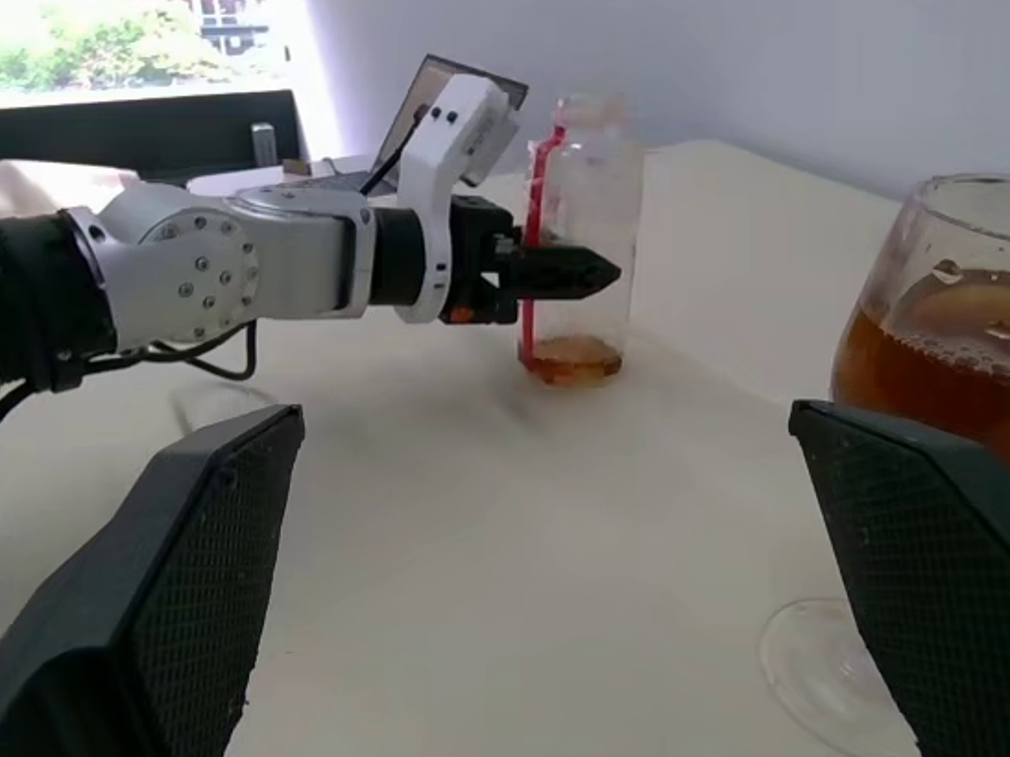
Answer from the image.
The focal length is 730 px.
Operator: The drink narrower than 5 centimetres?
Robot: yes
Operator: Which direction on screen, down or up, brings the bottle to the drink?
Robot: down
